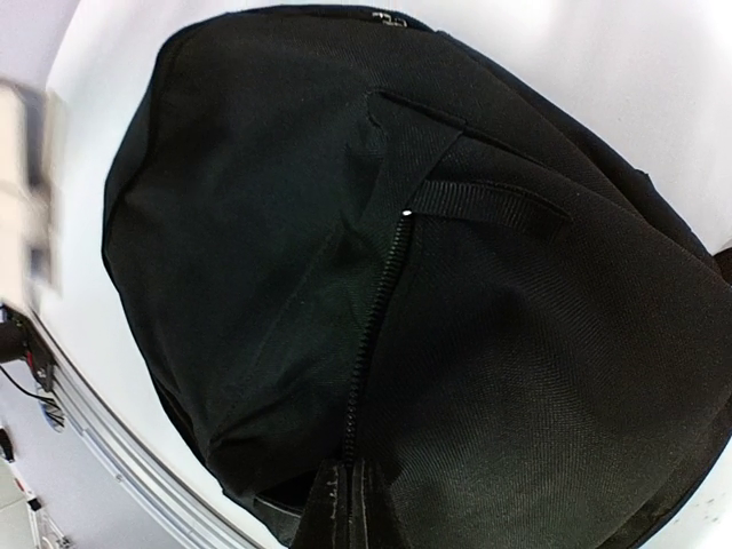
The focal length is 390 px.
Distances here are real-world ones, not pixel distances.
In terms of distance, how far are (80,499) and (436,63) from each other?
75.3cm

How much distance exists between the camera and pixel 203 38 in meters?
0.19

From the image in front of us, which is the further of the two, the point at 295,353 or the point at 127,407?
the point at 127,407

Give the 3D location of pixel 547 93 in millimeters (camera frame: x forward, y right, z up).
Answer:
(223, 127, 122)

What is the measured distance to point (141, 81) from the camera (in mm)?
347

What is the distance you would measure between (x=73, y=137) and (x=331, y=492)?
53.7cm

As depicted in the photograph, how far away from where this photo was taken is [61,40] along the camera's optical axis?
41.8cm

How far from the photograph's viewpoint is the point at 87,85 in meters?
0.39

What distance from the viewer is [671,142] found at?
19.6 cm

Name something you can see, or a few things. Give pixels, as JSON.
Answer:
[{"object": "zipper", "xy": [372, 332]}]

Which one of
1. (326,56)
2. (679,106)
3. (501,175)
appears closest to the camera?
(501,175)

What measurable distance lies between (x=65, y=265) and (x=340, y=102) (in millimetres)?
461

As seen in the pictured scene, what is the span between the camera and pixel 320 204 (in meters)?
0.19

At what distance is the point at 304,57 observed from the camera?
161 millimetres

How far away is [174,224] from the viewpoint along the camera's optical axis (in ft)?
0.77

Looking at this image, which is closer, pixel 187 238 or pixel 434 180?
pixel 434 180

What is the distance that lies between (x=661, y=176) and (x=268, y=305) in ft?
0.86

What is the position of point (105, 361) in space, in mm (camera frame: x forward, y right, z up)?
(403, -305, -105)
